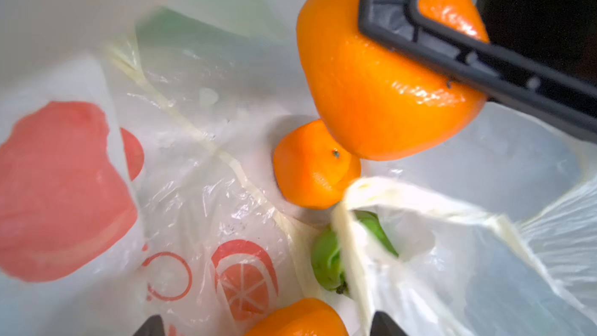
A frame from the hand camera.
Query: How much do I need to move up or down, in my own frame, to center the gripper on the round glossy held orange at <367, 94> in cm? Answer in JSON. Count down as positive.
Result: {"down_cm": -6.7}
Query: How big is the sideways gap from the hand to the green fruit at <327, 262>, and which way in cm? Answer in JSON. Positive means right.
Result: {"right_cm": 5.0}
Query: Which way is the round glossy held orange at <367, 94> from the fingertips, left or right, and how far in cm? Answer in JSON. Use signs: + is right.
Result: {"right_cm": 3.0}
